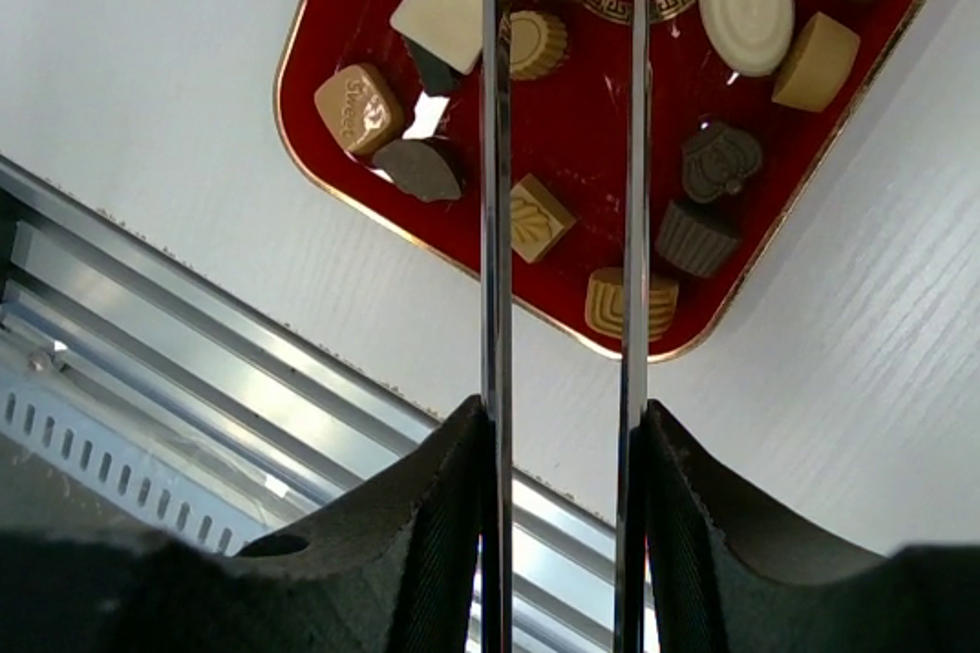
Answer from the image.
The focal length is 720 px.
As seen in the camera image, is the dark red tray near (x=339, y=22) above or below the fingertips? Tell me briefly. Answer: In the camera image, the dark red tray near (x=339, y=22) is above the fingertips.
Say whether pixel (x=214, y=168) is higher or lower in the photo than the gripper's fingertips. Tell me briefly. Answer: Pixel (x=214, y=168) is higher in the photo.
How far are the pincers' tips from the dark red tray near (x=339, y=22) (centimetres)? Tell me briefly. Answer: The dark red tray near (x=339, y=22) is located 17.0cm from the end effector's fingertips.
